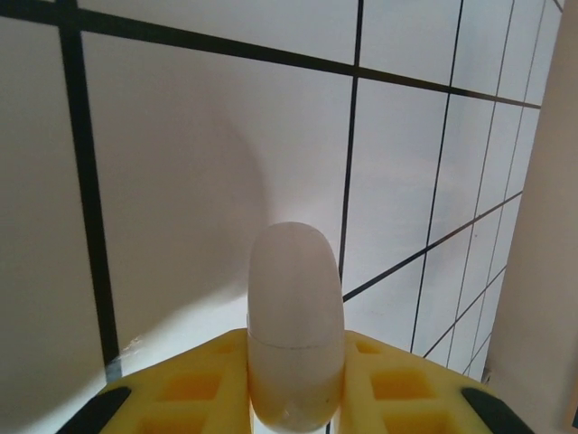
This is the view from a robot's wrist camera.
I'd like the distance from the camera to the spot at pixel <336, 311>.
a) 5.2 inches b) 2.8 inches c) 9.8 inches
b
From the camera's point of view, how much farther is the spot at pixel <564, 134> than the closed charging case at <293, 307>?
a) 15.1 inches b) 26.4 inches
a
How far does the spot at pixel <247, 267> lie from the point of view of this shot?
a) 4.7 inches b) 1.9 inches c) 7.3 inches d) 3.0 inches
a
